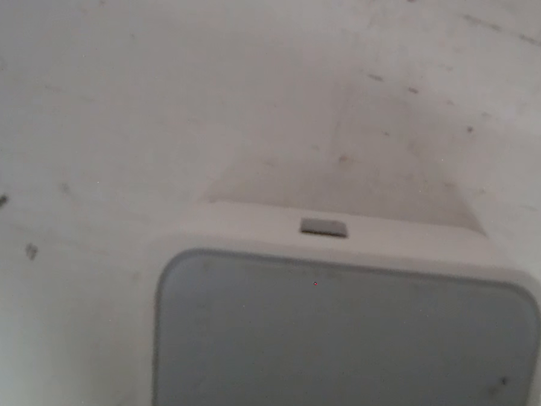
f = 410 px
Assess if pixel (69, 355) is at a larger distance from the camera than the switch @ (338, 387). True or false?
True.
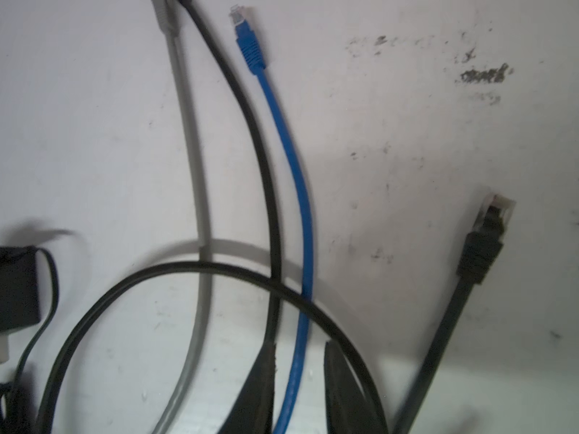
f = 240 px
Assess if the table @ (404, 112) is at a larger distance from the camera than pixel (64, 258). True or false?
False.
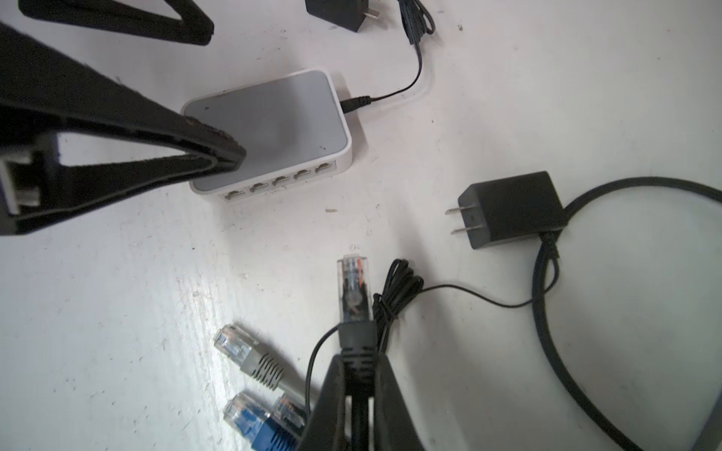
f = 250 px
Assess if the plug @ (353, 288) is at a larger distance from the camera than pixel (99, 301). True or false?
False.
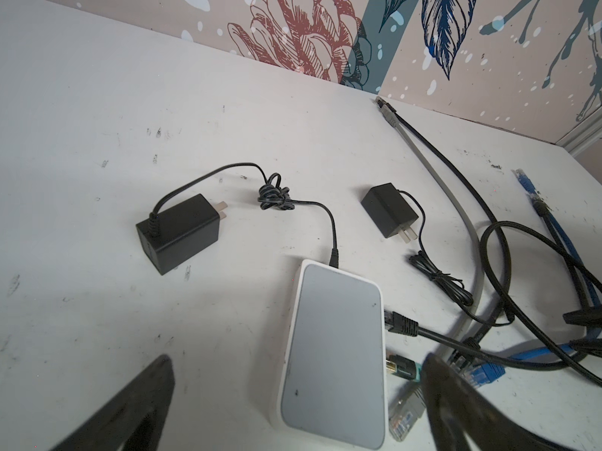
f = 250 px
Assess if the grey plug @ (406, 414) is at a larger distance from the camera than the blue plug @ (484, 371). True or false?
False.
